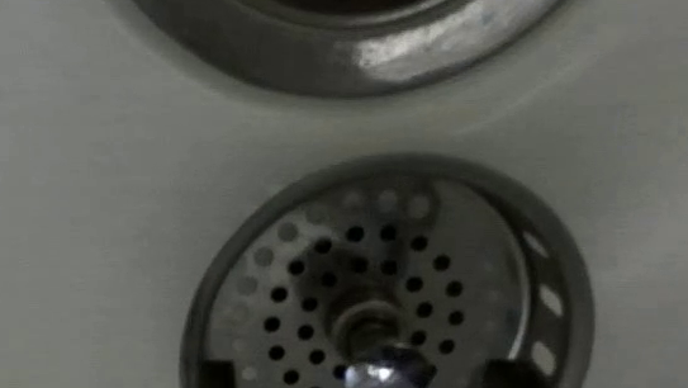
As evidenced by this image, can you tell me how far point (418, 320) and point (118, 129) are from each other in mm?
75

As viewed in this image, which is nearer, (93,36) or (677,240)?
(93,36)

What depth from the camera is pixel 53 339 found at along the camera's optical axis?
0.207 meters

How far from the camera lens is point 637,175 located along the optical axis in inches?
8.51

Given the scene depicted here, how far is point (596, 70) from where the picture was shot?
0.207m

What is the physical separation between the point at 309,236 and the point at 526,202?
0.143ft

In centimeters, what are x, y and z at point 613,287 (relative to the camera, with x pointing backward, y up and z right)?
(-22.5, -2.2, 6.1)

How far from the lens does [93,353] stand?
210 mm

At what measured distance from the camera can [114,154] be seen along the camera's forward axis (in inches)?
7.69

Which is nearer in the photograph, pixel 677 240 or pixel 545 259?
pixel 545 259

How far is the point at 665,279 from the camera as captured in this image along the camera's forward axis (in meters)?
0.225

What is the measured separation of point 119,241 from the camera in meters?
0.202

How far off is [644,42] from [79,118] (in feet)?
0.383

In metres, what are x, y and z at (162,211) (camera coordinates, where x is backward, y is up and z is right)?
(-0.202, -0.004, -0.040)

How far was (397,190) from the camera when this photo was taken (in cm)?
19.3

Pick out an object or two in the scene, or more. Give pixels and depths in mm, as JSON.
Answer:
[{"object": "drain", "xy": [294, 50], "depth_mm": 196}, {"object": "round metal strainer", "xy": [370, 236], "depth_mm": 194}]

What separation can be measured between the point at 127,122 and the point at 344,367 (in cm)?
7.1
